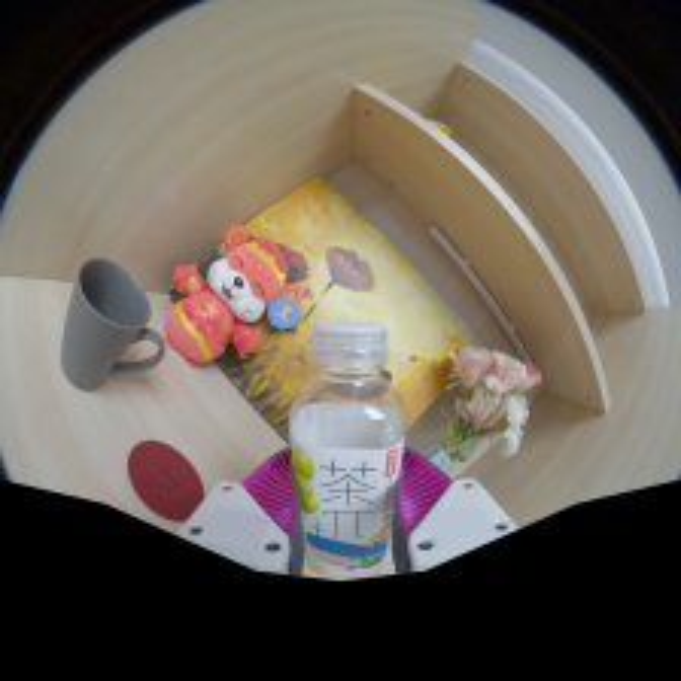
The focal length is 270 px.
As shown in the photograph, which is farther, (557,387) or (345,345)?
(557,387)

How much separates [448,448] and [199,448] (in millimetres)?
393

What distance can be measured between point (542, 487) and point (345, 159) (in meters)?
0.80

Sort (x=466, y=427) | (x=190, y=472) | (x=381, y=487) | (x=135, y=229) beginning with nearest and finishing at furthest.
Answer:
(x=381, y=487) → (x=190, y=472) → (x=135, y=229) → (x=466, y=427)

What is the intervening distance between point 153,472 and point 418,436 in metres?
0.52

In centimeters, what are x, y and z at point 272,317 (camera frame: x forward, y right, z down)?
(41.2, -10.9, -3.5)

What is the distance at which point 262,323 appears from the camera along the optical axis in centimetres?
45.1

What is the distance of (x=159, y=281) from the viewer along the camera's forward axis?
1.303 ft

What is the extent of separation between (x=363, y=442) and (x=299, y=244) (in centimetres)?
44.2

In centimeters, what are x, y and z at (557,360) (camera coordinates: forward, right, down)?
(40.5, 44.4, 4.2)

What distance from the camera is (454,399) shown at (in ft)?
1.80

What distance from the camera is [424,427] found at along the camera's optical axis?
0.55 m

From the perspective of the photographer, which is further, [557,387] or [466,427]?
[557,387]

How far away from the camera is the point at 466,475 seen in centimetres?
53.4

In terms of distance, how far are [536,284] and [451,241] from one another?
0.21m

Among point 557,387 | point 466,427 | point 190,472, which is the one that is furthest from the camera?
point 557,387

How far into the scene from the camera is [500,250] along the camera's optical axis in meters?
0.37

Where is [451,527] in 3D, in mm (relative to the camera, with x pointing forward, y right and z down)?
(66, 37, 63)

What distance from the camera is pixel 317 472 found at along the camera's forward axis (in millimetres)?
107

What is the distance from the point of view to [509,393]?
37.8 centimetres

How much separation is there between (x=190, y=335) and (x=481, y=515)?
15.39 inches

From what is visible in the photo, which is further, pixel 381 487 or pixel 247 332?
pixel 247 332

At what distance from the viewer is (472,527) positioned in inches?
2.49
